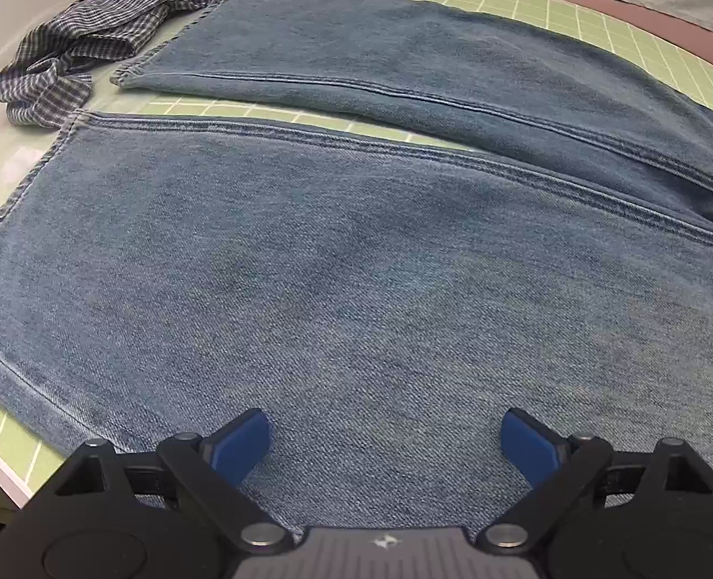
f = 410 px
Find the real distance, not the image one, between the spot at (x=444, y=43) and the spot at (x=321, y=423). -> around 30.2 centimetres
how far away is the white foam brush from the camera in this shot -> I don't see any white foam brush in this image.
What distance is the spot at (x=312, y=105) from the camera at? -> around 25.1 centimetres
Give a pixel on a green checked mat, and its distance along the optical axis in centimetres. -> (x=632, y=33), 35.5 centimetres
